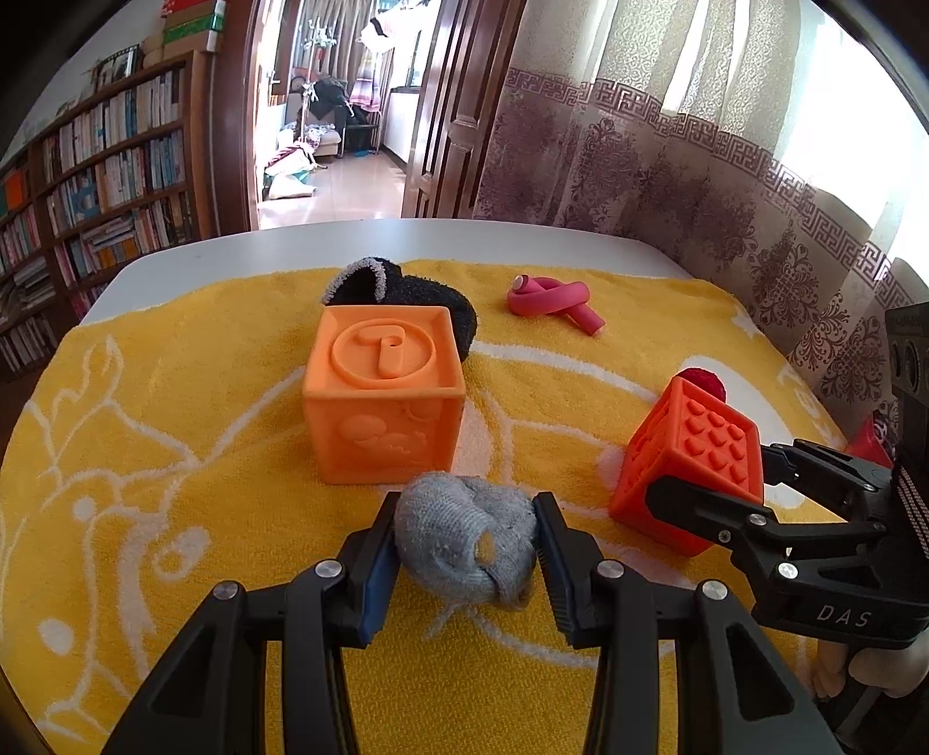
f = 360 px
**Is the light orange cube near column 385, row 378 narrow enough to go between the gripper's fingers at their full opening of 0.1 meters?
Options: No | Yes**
Yes

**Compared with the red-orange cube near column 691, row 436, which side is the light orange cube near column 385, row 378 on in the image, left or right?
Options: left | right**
left

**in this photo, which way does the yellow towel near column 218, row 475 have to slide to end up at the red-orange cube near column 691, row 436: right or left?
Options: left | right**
right

